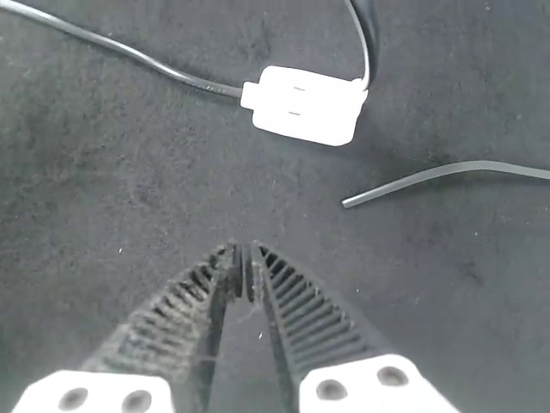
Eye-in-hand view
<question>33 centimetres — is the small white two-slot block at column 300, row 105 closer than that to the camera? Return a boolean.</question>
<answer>True</answer>
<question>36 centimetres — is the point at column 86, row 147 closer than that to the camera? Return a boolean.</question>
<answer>True</answer>
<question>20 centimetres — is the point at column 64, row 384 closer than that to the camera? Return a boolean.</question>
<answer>True</answer>
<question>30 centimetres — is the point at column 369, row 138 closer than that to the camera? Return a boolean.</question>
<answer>True</answer>
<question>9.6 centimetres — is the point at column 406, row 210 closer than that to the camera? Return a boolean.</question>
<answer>False</answer>
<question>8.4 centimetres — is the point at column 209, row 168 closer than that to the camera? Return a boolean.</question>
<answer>False</answer>
